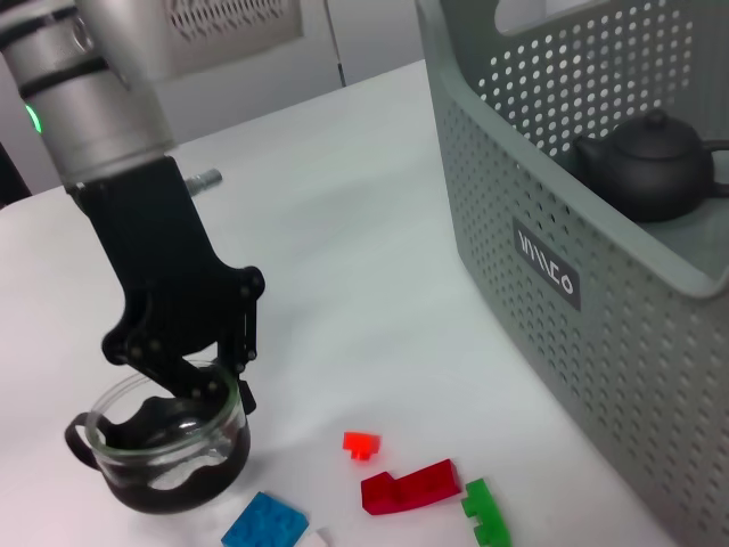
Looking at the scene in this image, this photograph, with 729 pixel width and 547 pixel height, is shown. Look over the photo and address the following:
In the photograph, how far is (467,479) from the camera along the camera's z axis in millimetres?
357

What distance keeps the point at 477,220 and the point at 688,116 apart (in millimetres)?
221

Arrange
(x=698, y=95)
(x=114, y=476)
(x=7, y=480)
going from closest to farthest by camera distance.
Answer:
1. (x=114, y=476)
2. (x=7, y=480)
3. (x=698, y=95)

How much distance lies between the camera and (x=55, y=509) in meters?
0.395

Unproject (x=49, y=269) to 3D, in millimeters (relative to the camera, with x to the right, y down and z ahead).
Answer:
(-267, -6, 577)

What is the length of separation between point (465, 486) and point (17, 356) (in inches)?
13.43

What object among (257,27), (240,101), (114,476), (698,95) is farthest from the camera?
(240,101)

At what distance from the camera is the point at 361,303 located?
0.470 m

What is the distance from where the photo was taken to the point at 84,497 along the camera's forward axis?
39.7 cm

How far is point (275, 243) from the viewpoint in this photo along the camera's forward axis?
1.777 feet

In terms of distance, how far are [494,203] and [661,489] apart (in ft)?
0.497

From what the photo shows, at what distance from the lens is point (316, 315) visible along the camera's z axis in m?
0.470

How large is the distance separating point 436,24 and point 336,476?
0.780 ft

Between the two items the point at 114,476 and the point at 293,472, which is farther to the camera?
the point at 293,472

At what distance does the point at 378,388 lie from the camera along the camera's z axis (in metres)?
0.413

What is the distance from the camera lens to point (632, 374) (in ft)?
0.914

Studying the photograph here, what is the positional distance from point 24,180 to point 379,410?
1.976ft

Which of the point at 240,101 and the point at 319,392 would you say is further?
the point at 240,101

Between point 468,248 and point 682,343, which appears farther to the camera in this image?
point 468,248

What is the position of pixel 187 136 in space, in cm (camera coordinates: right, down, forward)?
(-21.5, -16.4, 80.9)

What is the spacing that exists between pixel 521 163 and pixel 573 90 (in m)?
0.217

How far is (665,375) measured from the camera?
0.257 metres

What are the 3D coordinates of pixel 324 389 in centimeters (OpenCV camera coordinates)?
(-2.9, 6.9, 42.0)
